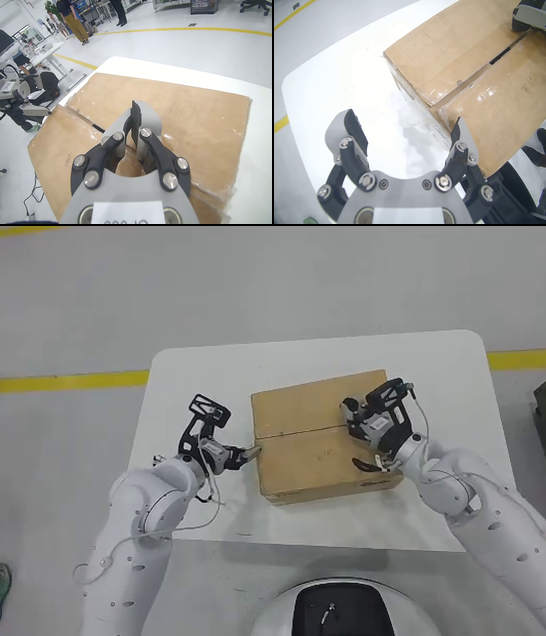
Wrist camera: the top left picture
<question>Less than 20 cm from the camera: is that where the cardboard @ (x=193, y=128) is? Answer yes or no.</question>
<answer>yes</answer>
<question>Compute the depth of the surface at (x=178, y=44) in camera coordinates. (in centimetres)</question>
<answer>157.8 cm</answer>
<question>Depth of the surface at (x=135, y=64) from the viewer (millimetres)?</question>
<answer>531 mm</answer>
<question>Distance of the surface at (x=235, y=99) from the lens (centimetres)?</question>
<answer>11.7 cm</answer>
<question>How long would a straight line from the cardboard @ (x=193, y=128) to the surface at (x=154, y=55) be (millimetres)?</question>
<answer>1755 mm</answer>
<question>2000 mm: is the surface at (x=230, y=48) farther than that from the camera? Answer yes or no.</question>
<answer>no</answer>
